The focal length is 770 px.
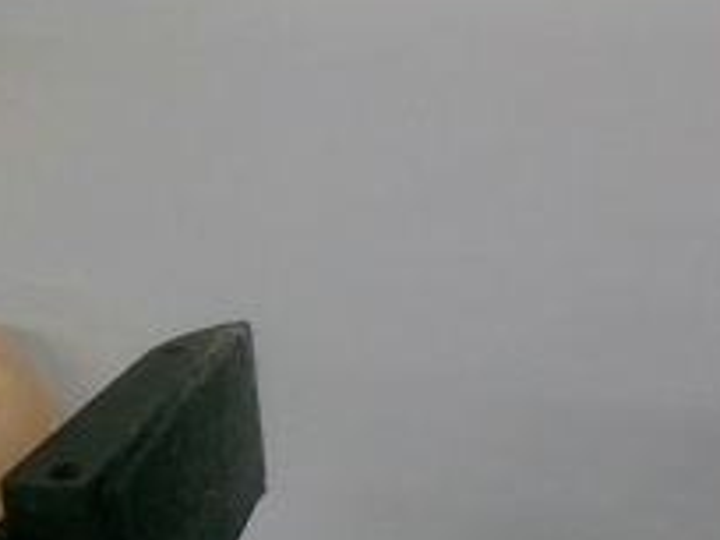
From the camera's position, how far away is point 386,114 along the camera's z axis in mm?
277

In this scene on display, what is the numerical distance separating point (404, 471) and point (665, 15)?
232 millimetres

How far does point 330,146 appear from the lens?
10.56 inches

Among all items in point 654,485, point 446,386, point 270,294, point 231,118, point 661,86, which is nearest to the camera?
point 654,485

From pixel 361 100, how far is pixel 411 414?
0.516 feet

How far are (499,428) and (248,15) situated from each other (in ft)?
0.98

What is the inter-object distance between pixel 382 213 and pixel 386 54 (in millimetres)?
117

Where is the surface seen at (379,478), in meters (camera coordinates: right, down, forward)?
(0.004, 0.042, 0.154)

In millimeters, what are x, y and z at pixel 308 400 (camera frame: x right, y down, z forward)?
(-11, 29, 175)

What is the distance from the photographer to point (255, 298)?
0.21m

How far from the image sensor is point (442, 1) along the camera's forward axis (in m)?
0.36

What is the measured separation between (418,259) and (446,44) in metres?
0.14

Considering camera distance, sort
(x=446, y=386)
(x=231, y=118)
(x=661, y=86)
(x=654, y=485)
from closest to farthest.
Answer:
1. (x=654, y=485)
2. (x=446, y=386)
3. (x=661, y=86)
4. (x=231, y=118)

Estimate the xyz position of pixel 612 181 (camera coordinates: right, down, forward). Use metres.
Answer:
(0.072, -0.026, 0.214)

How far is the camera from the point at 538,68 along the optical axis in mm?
281

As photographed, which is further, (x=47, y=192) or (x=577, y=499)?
(x=47, y=192)

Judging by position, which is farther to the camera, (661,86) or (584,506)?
(661,86)

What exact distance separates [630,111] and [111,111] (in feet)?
0.68

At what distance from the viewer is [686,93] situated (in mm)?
245

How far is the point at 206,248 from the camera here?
0.767ft

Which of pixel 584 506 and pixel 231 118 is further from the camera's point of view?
pixel 231 118

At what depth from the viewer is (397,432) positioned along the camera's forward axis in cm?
16.2

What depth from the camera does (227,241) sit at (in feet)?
0.77
